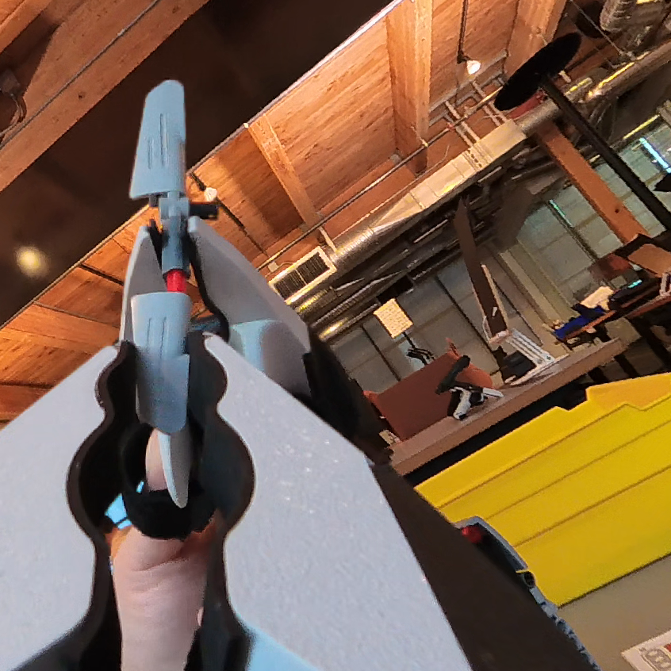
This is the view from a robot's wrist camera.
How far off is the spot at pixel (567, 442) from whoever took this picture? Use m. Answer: 0.50 m.
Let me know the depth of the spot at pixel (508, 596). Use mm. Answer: Approximately 80 mm.
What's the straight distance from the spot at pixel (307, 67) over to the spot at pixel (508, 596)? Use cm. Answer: I get 323 cm.
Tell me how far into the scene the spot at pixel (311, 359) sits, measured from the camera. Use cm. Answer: Estimated at 21 cm.
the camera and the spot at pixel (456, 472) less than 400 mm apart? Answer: no
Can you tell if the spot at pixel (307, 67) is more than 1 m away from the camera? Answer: yes
